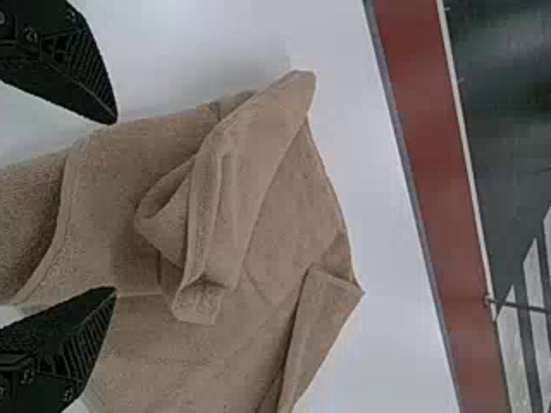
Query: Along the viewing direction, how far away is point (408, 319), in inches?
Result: 24.0
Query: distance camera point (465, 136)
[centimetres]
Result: 293.6
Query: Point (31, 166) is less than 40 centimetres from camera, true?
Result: Yes
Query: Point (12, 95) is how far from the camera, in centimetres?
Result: 23.9
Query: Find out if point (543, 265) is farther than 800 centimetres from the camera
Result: No
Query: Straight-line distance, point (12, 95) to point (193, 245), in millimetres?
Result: 157
